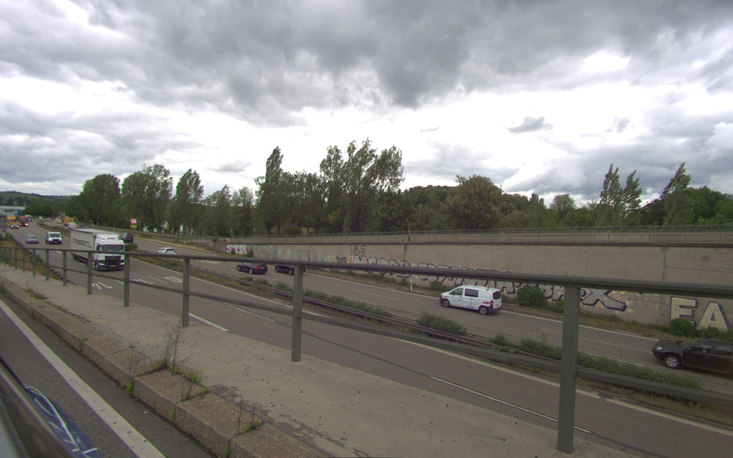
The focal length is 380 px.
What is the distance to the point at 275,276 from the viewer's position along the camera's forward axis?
4494 centimetres

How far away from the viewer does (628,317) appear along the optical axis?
27.7 m

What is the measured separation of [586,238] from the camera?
35.1 m

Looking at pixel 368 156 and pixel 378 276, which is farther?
pixel 368 156

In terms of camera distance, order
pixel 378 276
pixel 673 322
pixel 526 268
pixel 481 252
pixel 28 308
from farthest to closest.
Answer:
pixel 378 276
pixel 481 252
pixel 526 268
pixel 673 322
pixel 28 308

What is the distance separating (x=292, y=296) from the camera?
99.1 feet

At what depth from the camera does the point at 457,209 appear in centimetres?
4545

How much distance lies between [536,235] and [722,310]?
15.5 meters

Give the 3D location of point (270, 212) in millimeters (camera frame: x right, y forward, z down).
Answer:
(-16409, 69046, -2724)

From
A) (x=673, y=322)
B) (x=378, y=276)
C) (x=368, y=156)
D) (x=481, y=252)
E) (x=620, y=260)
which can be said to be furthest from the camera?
(x=368, y=156)

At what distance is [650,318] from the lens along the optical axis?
88.1 feet

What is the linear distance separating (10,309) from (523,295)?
3217 cm

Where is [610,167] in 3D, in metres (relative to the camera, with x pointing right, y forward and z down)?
(25.35, 38.63, -5.92)

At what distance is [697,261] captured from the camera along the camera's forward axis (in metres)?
25.3

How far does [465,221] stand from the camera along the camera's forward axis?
150 ft

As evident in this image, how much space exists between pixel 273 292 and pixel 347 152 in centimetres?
3974

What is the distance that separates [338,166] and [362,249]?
82.5ft

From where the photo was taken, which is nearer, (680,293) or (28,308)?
(28,308)

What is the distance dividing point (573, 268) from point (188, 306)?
29.6m

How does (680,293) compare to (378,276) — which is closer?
(680,293)

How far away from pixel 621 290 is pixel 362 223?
1736 inches

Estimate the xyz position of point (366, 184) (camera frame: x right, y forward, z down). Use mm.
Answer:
(999, 67458, -7354)

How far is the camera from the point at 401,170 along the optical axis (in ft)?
229
